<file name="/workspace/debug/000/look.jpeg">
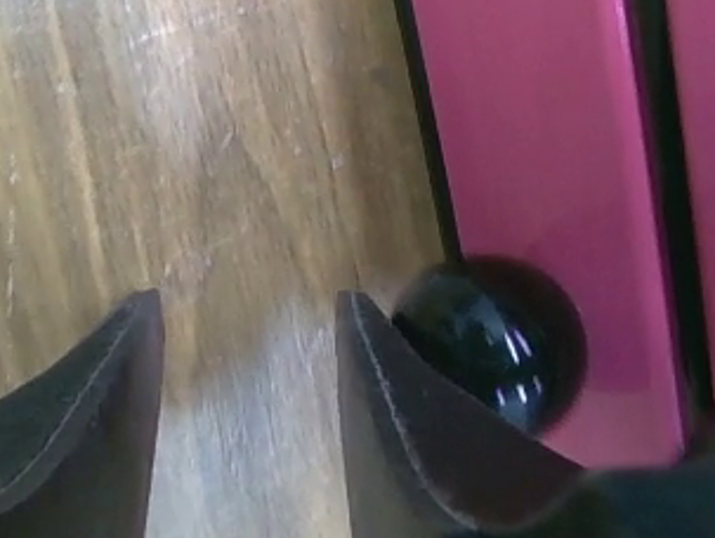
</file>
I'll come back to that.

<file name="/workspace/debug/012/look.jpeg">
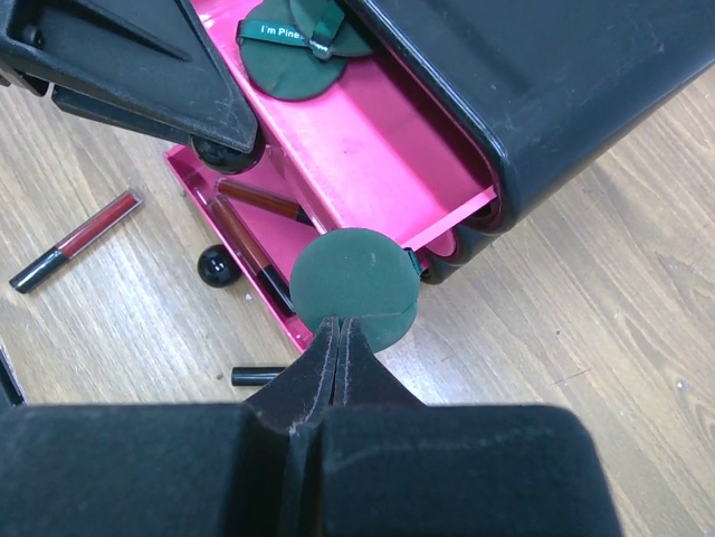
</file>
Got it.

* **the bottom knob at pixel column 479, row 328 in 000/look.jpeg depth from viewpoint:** 13.5 cm.
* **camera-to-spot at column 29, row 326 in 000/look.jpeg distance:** 15.0 cm.
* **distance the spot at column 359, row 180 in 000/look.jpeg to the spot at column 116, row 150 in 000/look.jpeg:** 4.5 cm.
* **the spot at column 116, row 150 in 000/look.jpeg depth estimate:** 14.9 cm.
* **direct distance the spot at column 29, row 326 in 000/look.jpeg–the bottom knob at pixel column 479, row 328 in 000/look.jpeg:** 7.3 cm.
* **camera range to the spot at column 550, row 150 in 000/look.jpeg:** 12.8 cm.
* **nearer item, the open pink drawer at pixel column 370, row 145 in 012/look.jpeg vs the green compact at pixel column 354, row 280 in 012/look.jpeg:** The green compact.
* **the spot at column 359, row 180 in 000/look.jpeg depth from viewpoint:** 17.0 cm.
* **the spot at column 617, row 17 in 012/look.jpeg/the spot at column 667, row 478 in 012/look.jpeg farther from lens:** The spot at column 667, row 478 in 012/look.jpeg.
